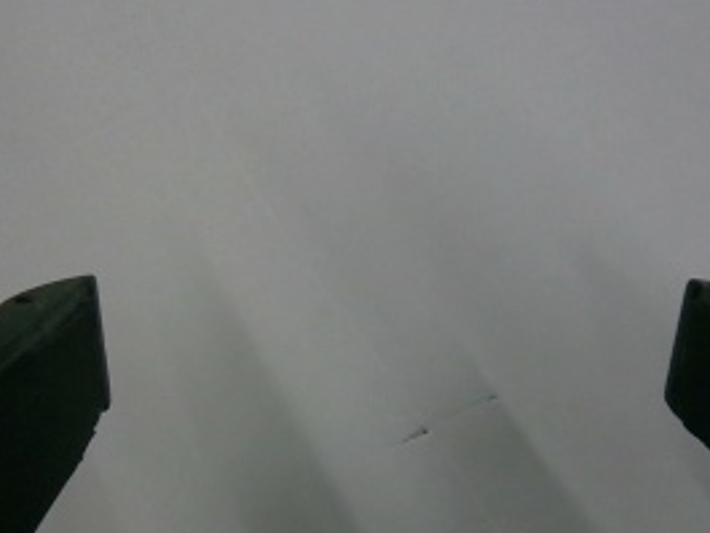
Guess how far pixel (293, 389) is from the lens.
13.4 centimetres.
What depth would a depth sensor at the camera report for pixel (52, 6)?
19.2 centimetres.
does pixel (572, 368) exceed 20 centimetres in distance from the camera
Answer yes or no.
No.
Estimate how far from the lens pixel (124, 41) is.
18.4 centimetres.
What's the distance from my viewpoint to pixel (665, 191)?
15.4 centimetres.
